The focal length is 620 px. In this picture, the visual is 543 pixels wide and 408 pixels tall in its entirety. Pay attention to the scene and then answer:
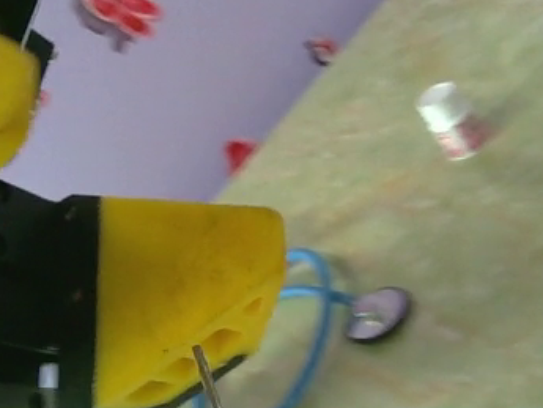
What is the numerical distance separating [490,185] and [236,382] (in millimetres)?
227

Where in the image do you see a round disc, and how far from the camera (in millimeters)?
(380, 317), 386 millimeters

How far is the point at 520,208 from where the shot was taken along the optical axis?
384 millimetres

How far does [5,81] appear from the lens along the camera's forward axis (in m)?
0.076

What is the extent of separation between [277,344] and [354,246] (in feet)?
0.310

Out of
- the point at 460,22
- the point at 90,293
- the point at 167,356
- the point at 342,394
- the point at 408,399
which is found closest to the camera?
the point at 167,356

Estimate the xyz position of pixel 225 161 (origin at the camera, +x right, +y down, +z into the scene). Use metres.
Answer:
(-0.058, -0.052, 0.782)

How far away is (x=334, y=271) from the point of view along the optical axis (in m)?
0.464

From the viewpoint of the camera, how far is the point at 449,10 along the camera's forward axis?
0.628 m

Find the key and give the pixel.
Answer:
[222,407]

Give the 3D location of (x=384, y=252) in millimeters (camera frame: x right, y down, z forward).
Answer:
(80, 35, 440)

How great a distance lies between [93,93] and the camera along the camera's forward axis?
697 mm

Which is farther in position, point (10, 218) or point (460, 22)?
point (460, 22)

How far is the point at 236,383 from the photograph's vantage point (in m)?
0.448

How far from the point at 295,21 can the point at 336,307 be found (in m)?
0.477

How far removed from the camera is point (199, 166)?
0.767 meters

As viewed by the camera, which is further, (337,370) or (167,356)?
(337,370)

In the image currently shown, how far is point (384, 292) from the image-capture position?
0.399 metres

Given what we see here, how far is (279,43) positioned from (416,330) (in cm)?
51.2
